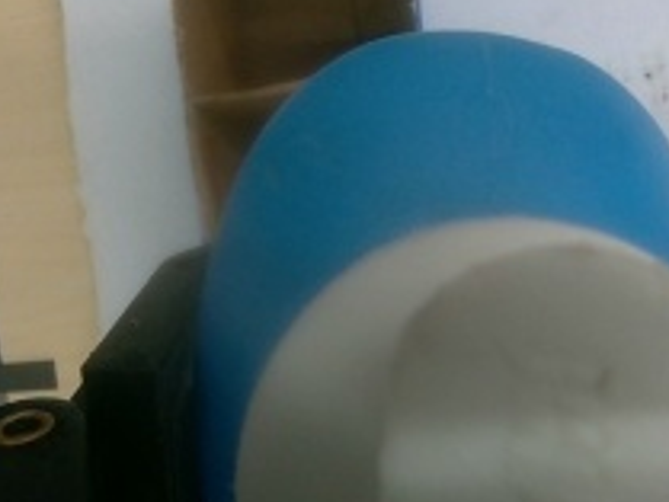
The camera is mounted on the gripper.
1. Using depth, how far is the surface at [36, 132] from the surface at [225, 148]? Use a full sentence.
Measured point to point, the surface at [36, 132] and the surface at [225, 148] are 23 cm apart.
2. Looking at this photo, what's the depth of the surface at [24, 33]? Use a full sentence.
The surface at [24, 33] appears at a camera distance of 46 cm.
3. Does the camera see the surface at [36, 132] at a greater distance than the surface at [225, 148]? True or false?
true
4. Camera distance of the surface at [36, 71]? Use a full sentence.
Judging by eye, the surface at [36, 71] is 46 cm from the camera.
